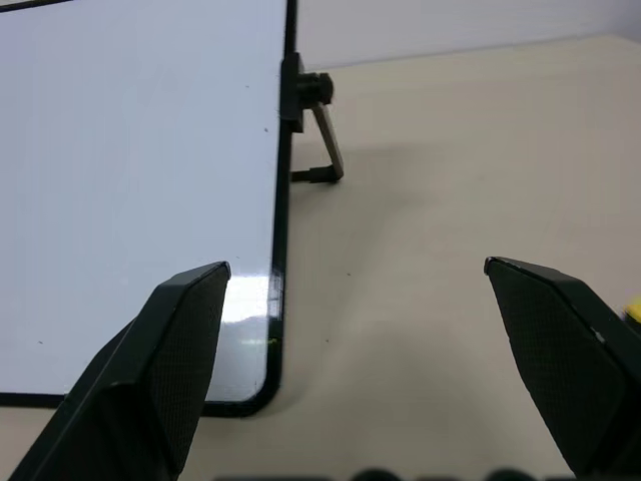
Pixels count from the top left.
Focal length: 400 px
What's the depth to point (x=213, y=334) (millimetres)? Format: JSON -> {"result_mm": 92}
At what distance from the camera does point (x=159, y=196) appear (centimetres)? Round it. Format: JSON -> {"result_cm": 17}
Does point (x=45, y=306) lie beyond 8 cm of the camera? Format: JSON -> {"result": true}
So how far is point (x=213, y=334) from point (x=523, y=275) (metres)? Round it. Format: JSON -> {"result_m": 0.07}
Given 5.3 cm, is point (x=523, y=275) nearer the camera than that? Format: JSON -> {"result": false}
